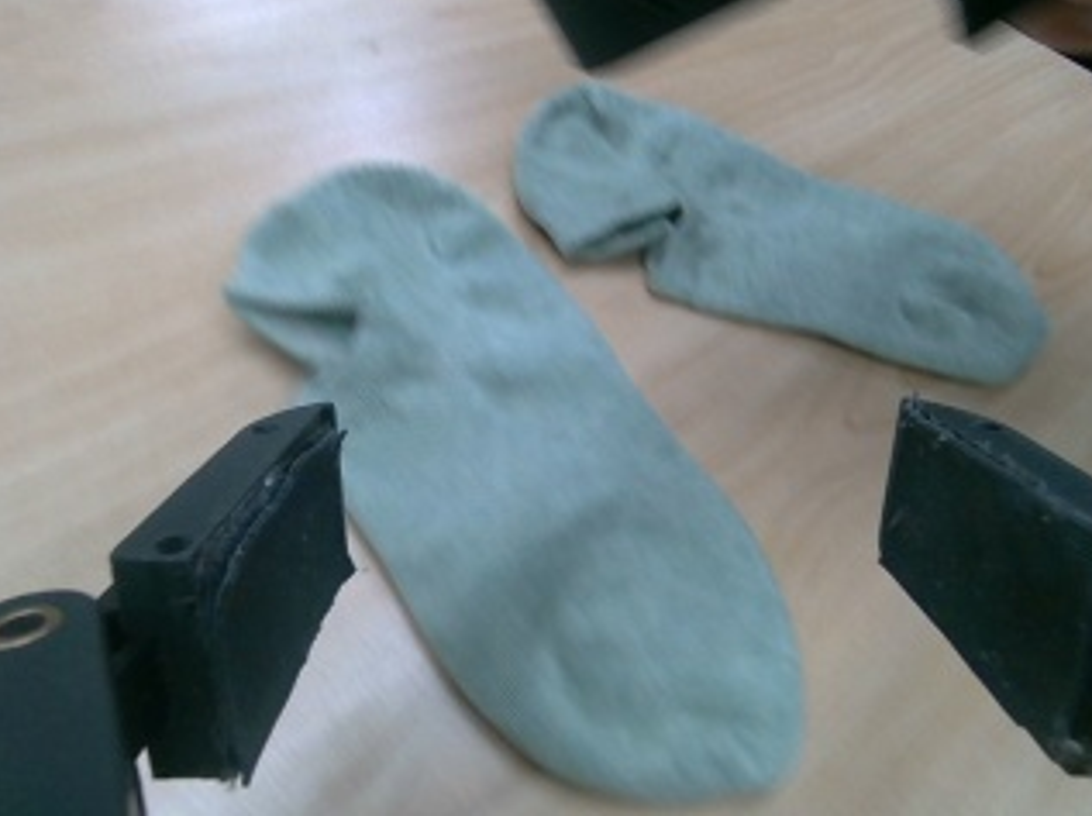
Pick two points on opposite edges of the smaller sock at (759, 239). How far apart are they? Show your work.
Physical span ~ 17.8 cm
Edges: (518, 142), (1035, 351)
Span in pixels = sqrt((1035 - 518)**2 + (351 - 142)**2) = 558 px
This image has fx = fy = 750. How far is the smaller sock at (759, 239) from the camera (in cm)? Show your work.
Distance from the camera = focal length * physical span / span in pixels = 750 * 17.8 / 558 = 23.9 cm
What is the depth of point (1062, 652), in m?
0.071
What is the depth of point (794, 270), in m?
0.238
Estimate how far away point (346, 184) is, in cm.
21.2
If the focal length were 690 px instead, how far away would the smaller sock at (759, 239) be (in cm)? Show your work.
Distance from the camera = focal length * physical span / span in pixels = 690 * 17.8 / 558 = 22.0 cm
